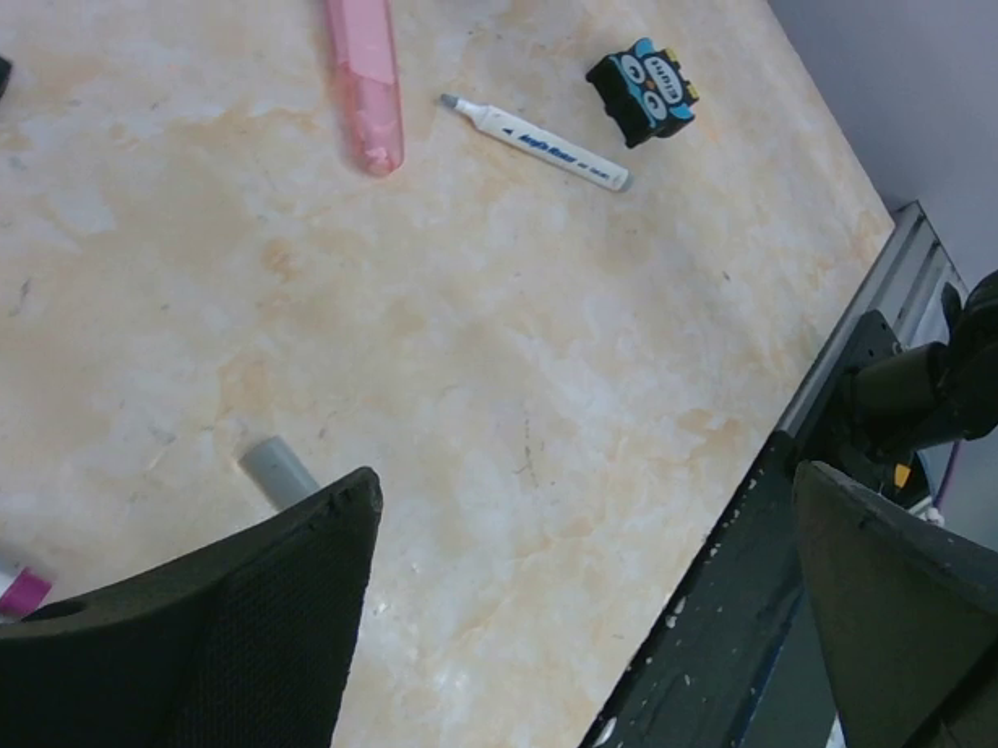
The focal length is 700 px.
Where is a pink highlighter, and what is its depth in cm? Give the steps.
Location: (370, 145)
Edge pixels: (336, 90), (397, 84)
Apparent size = √((397 - 336)² + (90 - 84)²) = 61 px
Physical size ≈ 2.4 cm
Depth = focal length · physical size / apparent size = 700 · 2.4 / 61 = 27.5 cm
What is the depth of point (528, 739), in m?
0.253
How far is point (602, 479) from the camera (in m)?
0.312
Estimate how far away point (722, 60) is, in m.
0.505
